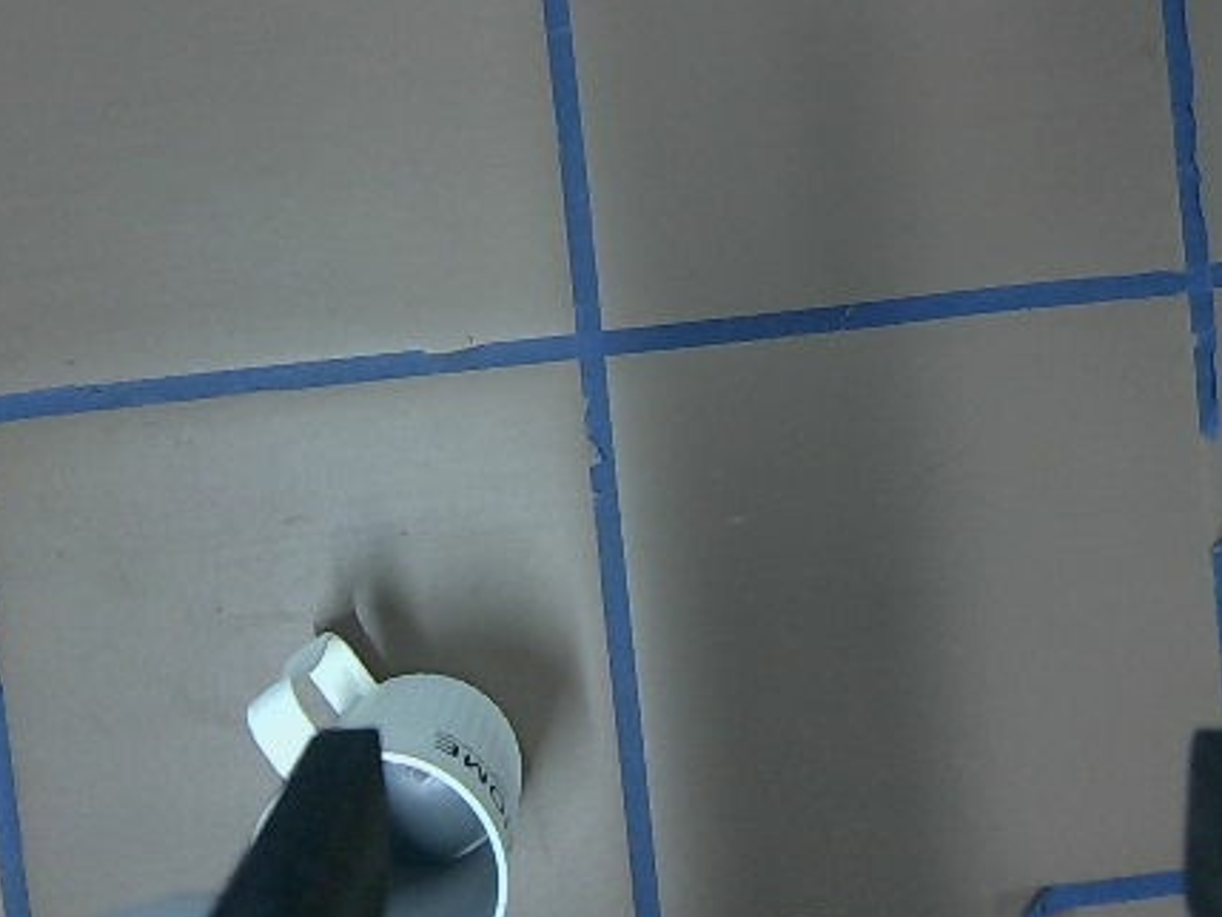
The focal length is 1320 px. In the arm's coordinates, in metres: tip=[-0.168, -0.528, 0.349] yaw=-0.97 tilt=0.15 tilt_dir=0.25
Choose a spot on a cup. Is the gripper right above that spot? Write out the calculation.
Cup: pixel (414, 841)
Going straight down, the gripper lands at: (669, 462)
Gap right in the image: about -0.099 m
Gap up in the image: about -0.137 m
Image right, in the arm's axes = (cos(yaw), sin(yaw)) = (cos(-0.97), sin(-0.97)) = (0.565, -0.825)
Image up, in the arm's axes = (-sin(yaw), cos(yaw)) = (0.825, 0.565)
Move = gap right * image right + gap up * image up = -0.099 * (0.565, -0.825) + (-0.137) * (0.825, 0.565) = (-0.169, 0.004) m
Target = tip + move = (-0.168, -0.528) + (-0.169, 0.004) = (-0.337, -0.524) m
Distance to move = sqrt((-0.169)^2 + 0.004^2) = 0.169 m
Lined up (within 0.02 m)? 0.169 >= 0.02, so no
